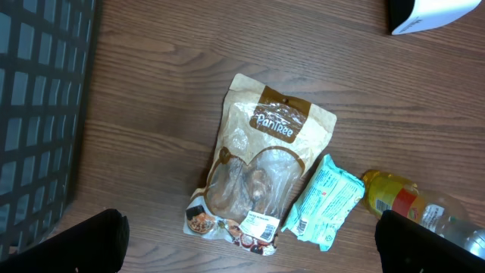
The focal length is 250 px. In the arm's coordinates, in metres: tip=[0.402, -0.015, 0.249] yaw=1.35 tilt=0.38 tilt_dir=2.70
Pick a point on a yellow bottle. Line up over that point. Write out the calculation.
Yellow bottle: pixel (428, 207)
Going straight down, the gripper lands at: (227, 148)
Error right in the picture ≈ 0.205 m
Error up in the picture ≈ -0.048 m
Picture right, in the arm's axes = (cos(yaw), sin(yaw)) = (cos(1.35), sin(1.35)) = (0.219, 0.976)
Picture up, in the arm's axes = (-sin(yaw), cos(yaw)) = (-0.976, 0.219)
Move = error right × picture right + error up × picture up = 0.205 × (0.219, 0.976) + (-0.048) × (-0.976, 0.219) = (0.092, 0.190) m
Target = tip + move = (0.402, -0.015) + (0.092, 0.190) = (0.494, 0.175) m
Distance to move = √(0.092² + 0.190²) = 0.211 m
Lined up to begin with (within 0.02 m)? 0.211 ≥ 0.02, so no
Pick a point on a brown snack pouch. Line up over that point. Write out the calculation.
Brown snack pouch: pixel (276, 128)
Going straight down, the gripper lands at: (227, 148)
Error right in the picture ≈ 0.068 m
Error up in the picture ≈ 0.027 m
Picture right, in the arm's axes = (cos(yaw), sin(yaw)) = (cos(1.35), sin(1.35)) = (0.219, 0.976)
Picture up, in the arm's axes = (-sin(yaw), cos(yaw)) = (-0.976, 0.219)
Move = error right × picture right + error up × picture up = 0.068 × (0.219, 0.976) + 0.027 × (-0.976, 0.219) = (-0.011, 0.072) m
Target = tip + move = (0.402, -0.015) + (-0.011, 0.072) = (0.391, 0.057) m
Distance to move = √((-0.011)² + 0.072²) = 0.073 m
Lined up to begin with (within 0.02 m)? 0.073 ≥ 0.02, so no
